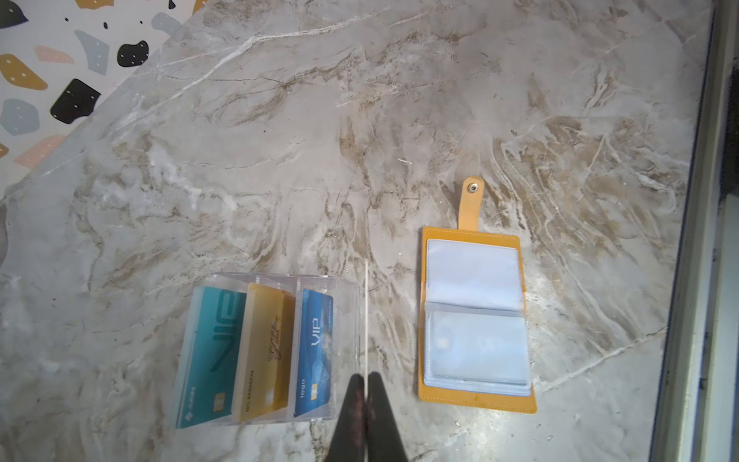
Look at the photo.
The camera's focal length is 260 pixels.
camera proximity point x=471, y=71 vs point x=139, y=343: point x=139, y=343
camera proximity point x=563, y=281 vs point x=455, y=64: point x=563, y=281
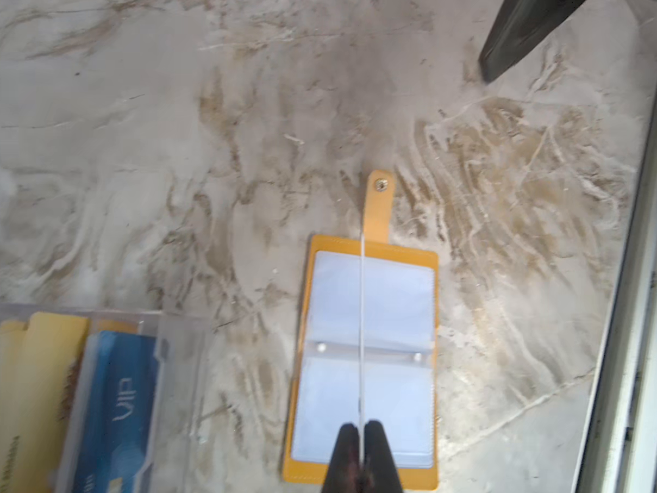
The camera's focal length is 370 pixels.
camera proximity point x=350, y=387 vs point x=220, y=146: point x=350, y=387
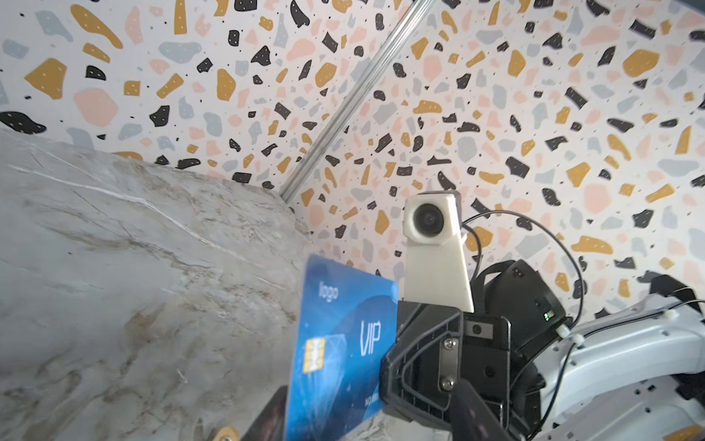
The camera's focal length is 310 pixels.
camera proximity point x=548, y=372 vs point x=636, y=19: point x=548, y=372
